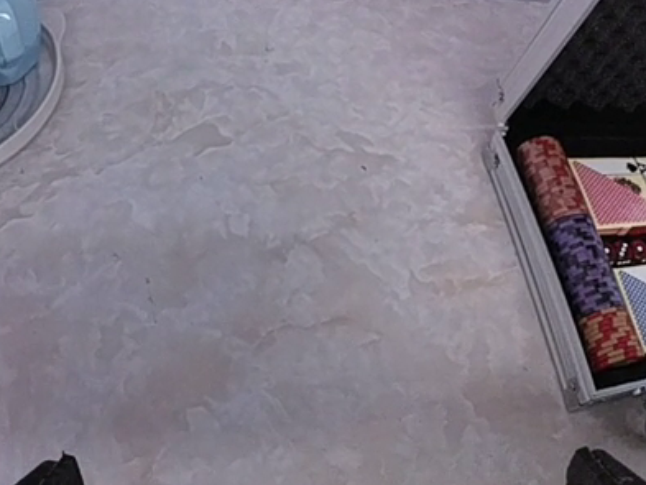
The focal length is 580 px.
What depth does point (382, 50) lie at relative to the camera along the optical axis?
48.9 centimetres

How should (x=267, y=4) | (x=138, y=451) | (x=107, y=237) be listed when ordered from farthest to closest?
1. (x=267, y=4)
2. (x=107, y=237)
3. (x=138, y=451)

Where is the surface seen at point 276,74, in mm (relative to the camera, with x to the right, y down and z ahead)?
(-37, -136, 457)

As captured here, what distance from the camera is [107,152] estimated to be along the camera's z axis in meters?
0.394

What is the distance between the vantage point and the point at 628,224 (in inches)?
15.38

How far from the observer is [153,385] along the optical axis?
1.035 ft

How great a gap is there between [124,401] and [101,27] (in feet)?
1.086

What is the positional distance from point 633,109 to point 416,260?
0.229 meters

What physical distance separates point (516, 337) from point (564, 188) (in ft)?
0.352

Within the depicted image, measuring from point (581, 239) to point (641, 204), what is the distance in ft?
0.309

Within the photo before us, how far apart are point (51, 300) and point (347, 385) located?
0.614ft

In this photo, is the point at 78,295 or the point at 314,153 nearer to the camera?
the point at 78,295

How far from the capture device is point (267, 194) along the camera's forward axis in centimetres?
39.3

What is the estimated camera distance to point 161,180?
38.8 cm

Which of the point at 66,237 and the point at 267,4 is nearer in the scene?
the point at 66,237

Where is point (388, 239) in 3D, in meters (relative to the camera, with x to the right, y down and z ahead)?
(0.044, -0.002, 0.388)

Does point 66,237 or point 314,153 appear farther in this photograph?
point 314,153

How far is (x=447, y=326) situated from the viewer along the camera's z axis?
359 mm

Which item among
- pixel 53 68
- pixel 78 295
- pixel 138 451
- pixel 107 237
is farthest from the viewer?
pixel 53 68

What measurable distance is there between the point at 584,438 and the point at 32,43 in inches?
18.79

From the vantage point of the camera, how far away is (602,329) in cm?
32.5

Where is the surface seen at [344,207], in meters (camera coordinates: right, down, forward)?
(0.015, -0.024, 0.396)

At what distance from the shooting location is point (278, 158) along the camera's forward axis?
41.1 centimetres
